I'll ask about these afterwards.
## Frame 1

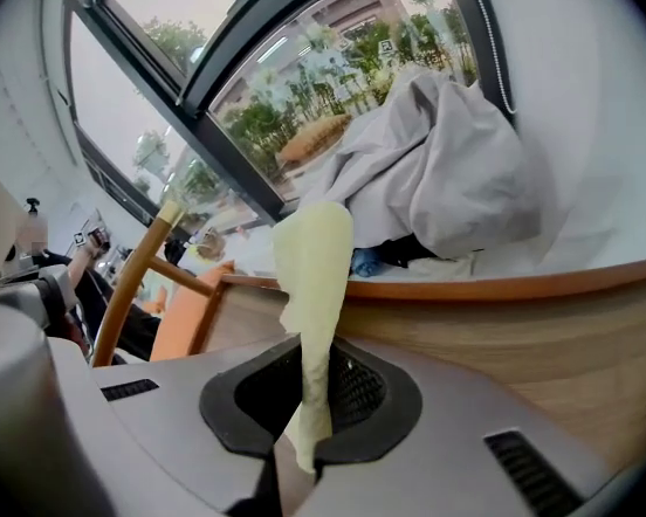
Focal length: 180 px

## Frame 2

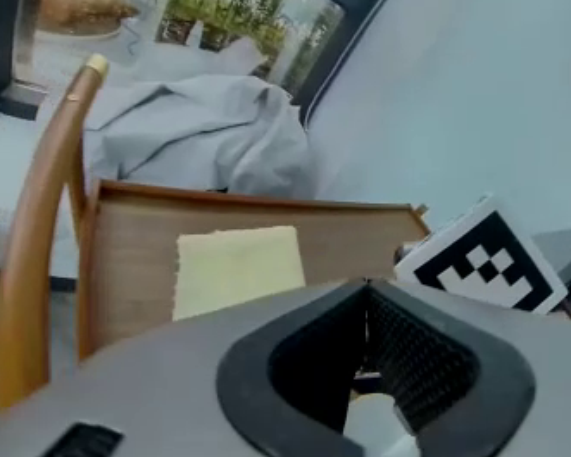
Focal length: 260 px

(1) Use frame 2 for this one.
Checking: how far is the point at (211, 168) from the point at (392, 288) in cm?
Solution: In the real scene, the point at (211, 168) and the point at (392, 288) are separated by 52.7 cm, point to point.
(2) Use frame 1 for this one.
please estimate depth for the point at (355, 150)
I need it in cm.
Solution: In camera coordinates, the point at (355, 150) has a depth of 40.5 cm.
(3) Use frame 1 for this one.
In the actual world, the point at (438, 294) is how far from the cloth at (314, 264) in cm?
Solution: The distance from the point at (438, 294) to the cloth at (314, 264) is 7.5 cm.
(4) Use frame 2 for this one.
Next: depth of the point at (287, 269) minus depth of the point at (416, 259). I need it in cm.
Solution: The point at (287, 269) is farther from the camera than the point at (416, 259) by 8.3 cm.
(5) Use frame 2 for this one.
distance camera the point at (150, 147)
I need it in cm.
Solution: Measured from the camera, the point at (150, 147) is 54.2 cm away.
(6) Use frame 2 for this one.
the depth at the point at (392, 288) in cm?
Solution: The distance between the lens and the point at (392, 288) is 9.8 cm.
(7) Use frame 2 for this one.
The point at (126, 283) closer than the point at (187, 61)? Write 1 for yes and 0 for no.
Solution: 1
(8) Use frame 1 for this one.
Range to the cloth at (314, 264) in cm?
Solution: The camera is separated from the cloth at (314, 264) by 9.0 cm.
